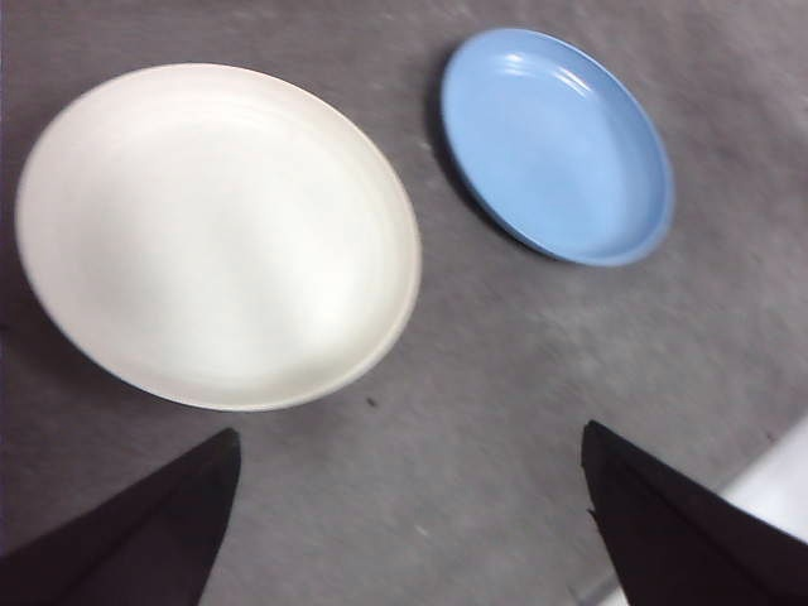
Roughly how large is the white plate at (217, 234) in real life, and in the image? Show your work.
Real size ≈ 20.7 cm
Opposite edges: (18, 237), (418, 237)
Size in pixels = 418 - 18 = 400 px
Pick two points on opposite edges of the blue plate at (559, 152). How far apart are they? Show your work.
Real size ≈ 20.8 cm
Opposite edges: (457, 51), (653, 246)
Size in pixels = √((653 - 457)² + (246 - 51)²) = 276 px
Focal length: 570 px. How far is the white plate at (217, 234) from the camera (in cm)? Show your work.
Depth = focal length · real size / size in pixels = 570 · 20.7 / 400 = 29.5 cm
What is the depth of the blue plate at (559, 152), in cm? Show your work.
Depth = focal length · real size / size in pixels = 570 · 20.8 / 276 = 43.0 cm
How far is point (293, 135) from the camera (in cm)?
35.9
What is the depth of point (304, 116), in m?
0.359
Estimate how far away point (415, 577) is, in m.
0.306
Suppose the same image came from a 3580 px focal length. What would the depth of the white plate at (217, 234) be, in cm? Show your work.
Depth = focal length · real size / size in pixels = 3580 · 20.7 / 400 = 185.3 cm
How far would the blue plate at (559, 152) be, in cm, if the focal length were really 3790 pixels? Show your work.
Depth = focal length · real size / size in pixels = 3790 · 20.8 / 276 = 285.6 cm
